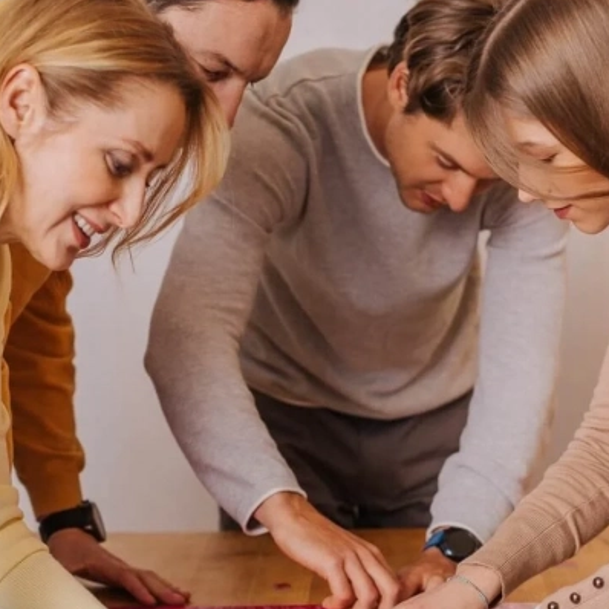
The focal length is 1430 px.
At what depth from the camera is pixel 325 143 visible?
1.89 meters

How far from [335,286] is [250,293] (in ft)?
0.78

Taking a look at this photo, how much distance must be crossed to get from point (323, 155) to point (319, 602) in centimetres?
59

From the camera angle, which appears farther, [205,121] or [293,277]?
[293,277]

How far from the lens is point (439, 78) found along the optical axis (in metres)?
1.63

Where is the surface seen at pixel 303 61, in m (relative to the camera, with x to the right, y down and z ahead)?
(0.00, -0.32, 1.93)

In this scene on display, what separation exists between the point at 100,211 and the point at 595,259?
1.65 metres

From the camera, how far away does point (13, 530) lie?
1387mm

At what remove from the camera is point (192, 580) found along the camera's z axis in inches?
69.6

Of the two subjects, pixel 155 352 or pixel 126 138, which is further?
pixel 155 352

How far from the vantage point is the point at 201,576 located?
1786 mm

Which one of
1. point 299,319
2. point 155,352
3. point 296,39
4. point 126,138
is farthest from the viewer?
point 296,39

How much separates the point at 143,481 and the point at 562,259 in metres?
1.35

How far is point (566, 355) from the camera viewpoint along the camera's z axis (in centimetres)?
279

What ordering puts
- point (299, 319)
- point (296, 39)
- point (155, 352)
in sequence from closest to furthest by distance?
point (155, 352)
point (299, 319)
point (296, 39)

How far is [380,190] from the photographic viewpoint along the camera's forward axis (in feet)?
6.21

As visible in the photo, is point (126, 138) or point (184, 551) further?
point (184, 551)

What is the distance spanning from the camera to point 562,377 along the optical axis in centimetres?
280

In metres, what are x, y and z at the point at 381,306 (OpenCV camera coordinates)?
(0.11, 0.00, 1.97)

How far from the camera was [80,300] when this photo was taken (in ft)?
9.34

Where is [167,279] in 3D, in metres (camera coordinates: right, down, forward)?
(-0.17, -0.03, 1.75)

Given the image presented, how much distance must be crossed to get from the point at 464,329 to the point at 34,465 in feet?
2.25

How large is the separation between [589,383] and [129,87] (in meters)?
1.75
